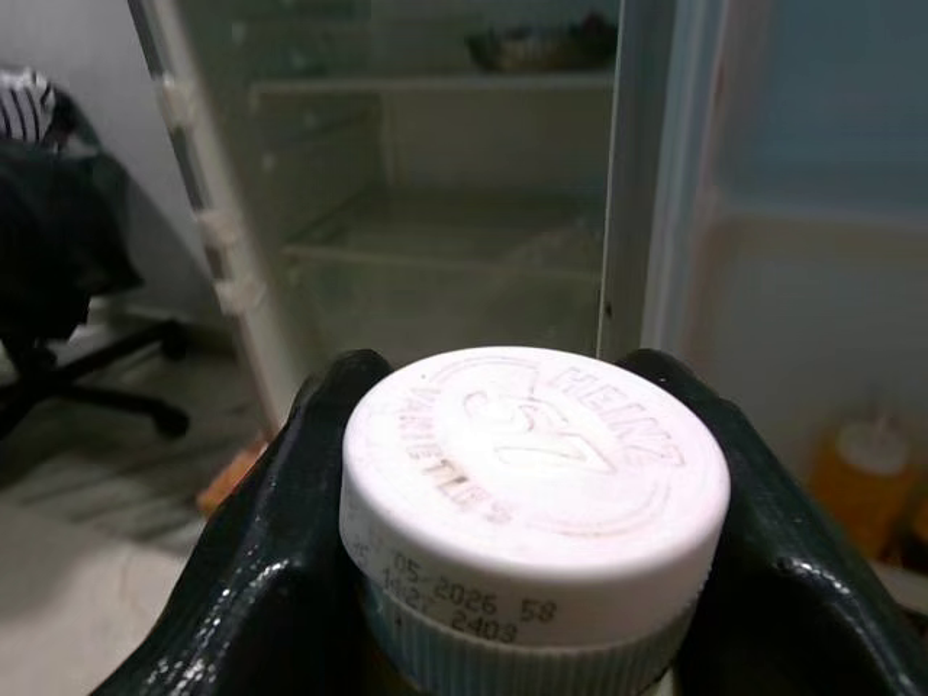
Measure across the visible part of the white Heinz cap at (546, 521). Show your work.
Physical size ≈ 3.8 cm
Edge pixels: (340, 521), (724, 521)
Size in the image = 724 − 340 = 384 px
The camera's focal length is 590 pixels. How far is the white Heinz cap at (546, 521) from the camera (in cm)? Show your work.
Distance = focal length × physical size / size in the image = 590 × 3.8 / 384 = 5.8 cm
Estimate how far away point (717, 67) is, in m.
0.255
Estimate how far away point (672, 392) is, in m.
0.076
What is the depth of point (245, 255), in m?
0.633
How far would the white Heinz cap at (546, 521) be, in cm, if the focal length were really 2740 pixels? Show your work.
Distance = focal length × physical size / size in the image = 2740 × 3.8 / 384 = 27.1 cm
